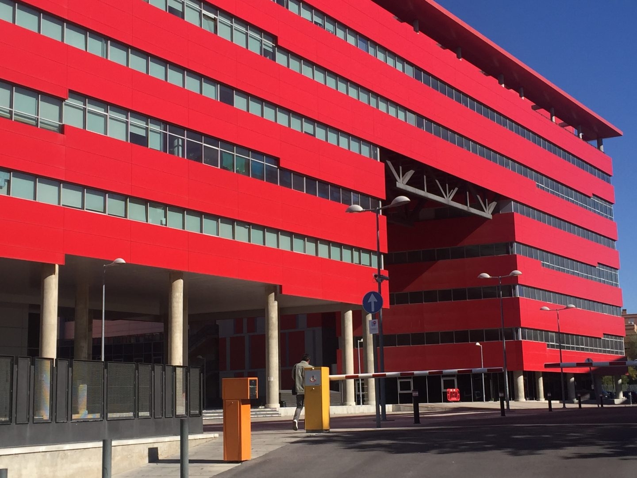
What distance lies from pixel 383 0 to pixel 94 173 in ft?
93.8

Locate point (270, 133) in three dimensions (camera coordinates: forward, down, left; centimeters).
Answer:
(4525, -566, 255)

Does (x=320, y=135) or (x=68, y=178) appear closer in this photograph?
(x=68, y=178)

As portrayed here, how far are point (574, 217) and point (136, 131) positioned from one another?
5099 cm

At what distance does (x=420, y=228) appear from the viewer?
69.2 metres

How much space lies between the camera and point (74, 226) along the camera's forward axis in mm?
35062

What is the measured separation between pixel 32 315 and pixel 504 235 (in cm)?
3615

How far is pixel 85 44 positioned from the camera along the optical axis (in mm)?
36562

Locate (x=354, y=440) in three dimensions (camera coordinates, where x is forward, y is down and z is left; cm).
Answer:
(1670, 398, -71)

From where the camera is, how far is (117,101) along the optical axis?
1468 inches

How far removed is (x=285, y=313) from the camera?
5769cm

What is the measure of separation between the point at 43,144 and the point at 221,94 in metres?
11.3

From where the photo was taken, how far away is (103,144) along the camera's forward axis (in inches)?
1438

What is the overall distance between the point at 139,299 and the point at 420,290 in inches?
994

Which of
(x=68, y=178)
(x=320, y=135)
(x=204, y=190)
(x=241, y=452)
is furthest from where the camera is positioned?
(x=320, y=135)

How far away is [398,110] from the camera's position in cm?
5553

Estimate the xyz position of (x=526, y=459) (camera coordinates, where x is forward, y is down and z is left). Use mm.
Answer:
(13156, 3435, -3249)

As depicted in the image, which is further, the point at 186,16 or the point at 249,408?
the point at 186,16

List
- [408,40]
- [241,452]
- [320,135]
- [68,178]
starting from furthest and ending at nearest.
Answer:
[408,40], [320,135], [68,178], [241,452]

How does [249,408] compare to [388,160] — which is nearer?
[249,408]

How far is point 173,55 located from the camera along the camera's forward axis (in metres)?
40.4

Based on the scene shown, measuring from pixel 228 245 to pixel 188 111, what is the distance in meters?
6.86

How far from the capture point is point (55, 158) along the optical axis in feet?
113
